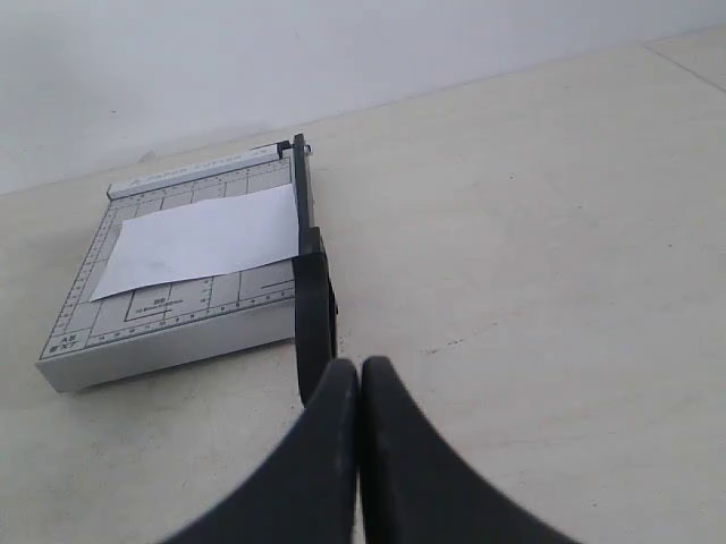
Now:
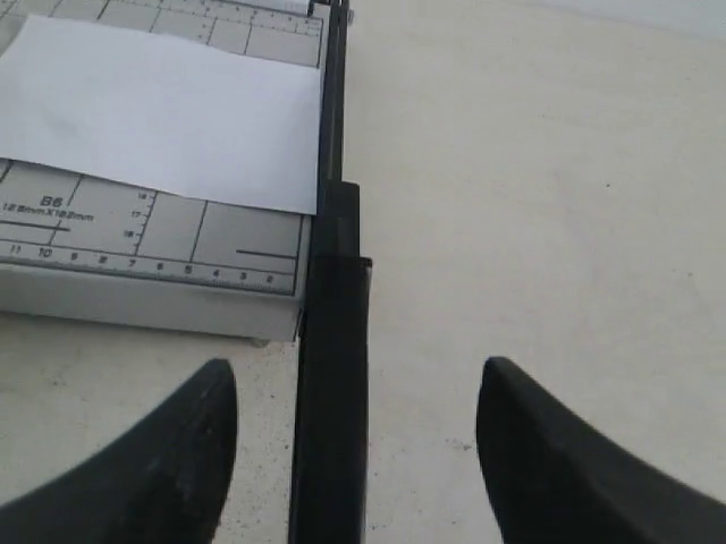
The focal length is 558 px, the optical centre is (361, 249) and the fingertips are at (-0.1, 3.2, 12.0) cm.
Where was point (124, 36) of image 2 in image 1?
[177, 211]
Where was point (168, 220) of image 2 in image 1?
[222, 287]
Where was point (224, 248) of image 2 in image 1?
[254, 289]
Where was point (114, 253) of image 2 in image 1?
[197, 311]
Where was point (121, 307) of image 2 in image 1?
[210, 342]
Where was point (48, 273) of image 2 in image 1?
[166, 331]
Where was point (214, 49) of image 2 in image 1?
[228, 197]
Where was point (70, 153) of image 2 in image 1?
[162, 275]
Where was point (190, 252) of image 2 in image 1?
[237, 297]
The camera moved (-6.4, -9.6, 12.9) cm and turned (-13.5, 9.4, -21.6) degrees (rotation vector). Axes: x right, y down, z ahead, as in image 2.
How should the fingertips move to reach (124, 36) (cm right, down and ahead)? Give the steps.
Match in image 1: (177, 211)
Lens distortion: small
Corrected for the turn = (177, 211) rotated by (13.5, -9.4, 21.6) degrees = (113, -25)
Disparity in y = -25 − 36 = -61 px
Pixels from centre = -25 − 249 = -274 px
Depth = (focal length × move down − pixels from centre × move ahead) ÷ disparity = (558 × (-9.6) − (-274) × 12.9) ÷ (-61) = (-5356.8 − (-3534.6)) ÷ (-61) = -1822.2 ÷ (-61) = 29.9 cm
Right of the camera ≈ -12.6 cm
Down from the camera ≈ -11.3 cm
From the fingertips = (right, down, depth) − fingertips = (-12.6, -11.3, 29.9) − (-0.1, 3.2, 12.0) = (-12.5, -14.5, 17.9) cm
Would the fingertips close on that exact spot? no
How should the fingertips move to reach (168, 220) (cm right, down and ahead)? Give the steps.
Match in image 1: (222, 287)
Lens distortion: small
Corrected for the turn = (222, 287) rotated by (13.5, -9.4, 21.6) degrees = (138, 79)
Disparity in y = 79 − 220 = -141 px
Pixels from centre = 79 − 249 = -170 px
Depth = (focal length × move down − pixels from centre × move ahead) ÷ disparity = (558 × (-9.6) − (-170) × 12.9) ÷ (-141) = (-5356.8 − (-2193)) ÷ (-141) = -3163.8 ÷ (-141) = 22.4 cm
Right of the camera = (x − centre x) × depth ÷ focal length = (168 − 361) × 22.4 ÷ 558 = -7.7 cm
Down from the camera = (y − centre y) × depth ÷ focal length = (220 − 249) × 22.4 ÷ 558 = -1.2 cm
From the fingertips = (right, down, depth) − fingertips = (-7.7, -1.2, 22.4) − (-0.1, 3.2, 12.0) = (-7.6, -4.4, 10.4) cm
Would the fingertips close on that exact spot? no
